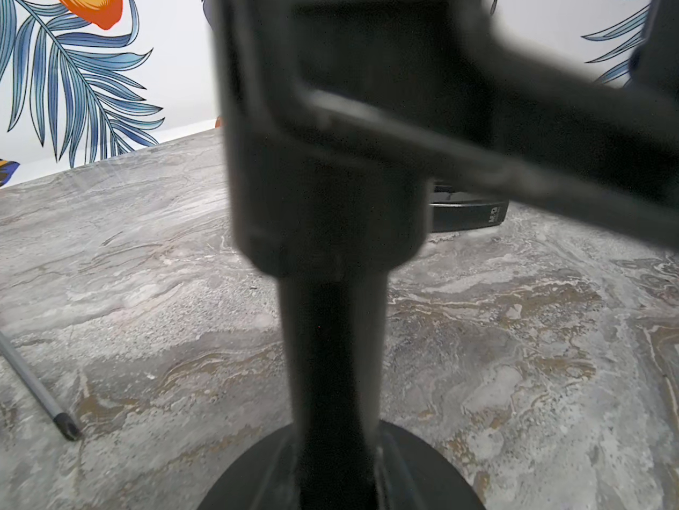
Operator: What's the camera depth reading for the point at [454, 436]? A rough figure will do.
Robot: around 6 inches
Operator: What's the camera depth reading for the point at [79, 234]? A rough figure will do.
Robot: around 12 inches
Operator: What's the camera depth reading for the point at [12, 119]? A rough figure will do.
Robot: around 16 inches
Operator: What's the camera depth reading for the point at [424, 370]? A rough figure will do.
Robot: around 8 inches
